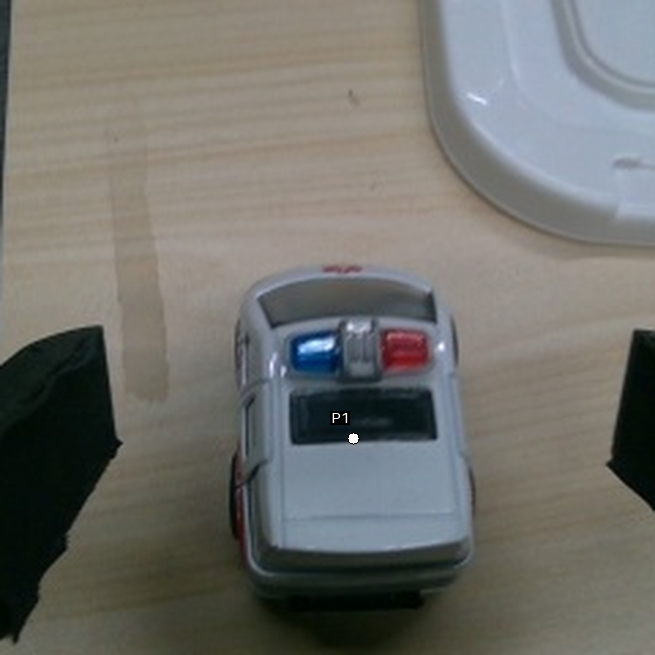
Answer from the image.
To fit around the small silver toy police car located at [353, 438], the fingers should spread 0.033 meters.
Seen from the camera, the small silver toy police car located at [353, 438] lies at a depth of 0.085 meters.
